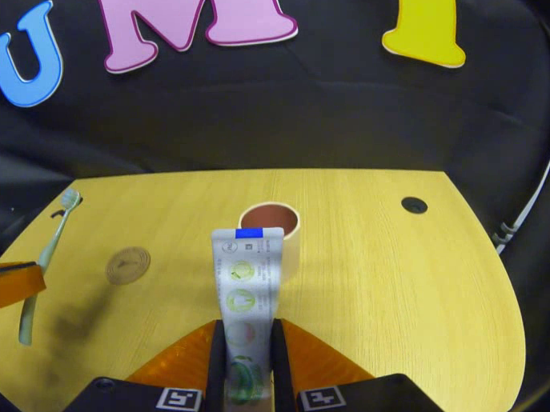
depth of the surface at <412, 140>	50 centimeters
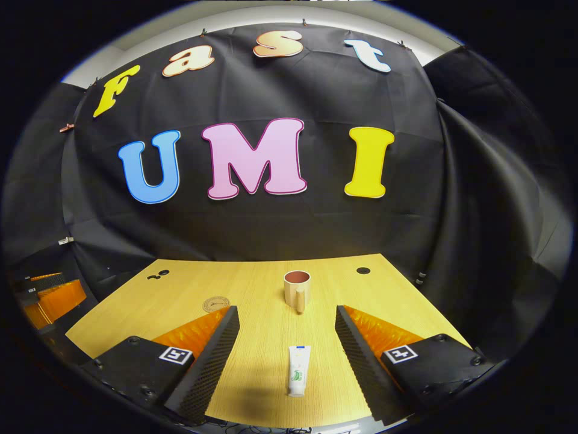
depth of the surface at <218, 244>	79 centimeters
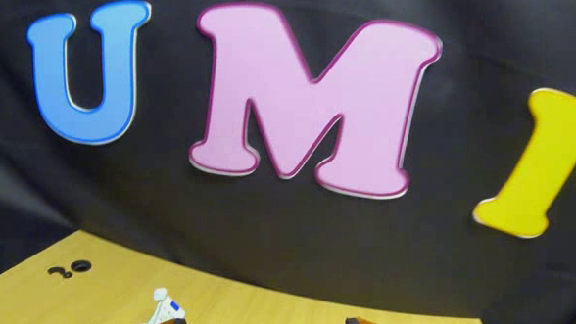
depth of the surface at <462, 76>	41 centimeters
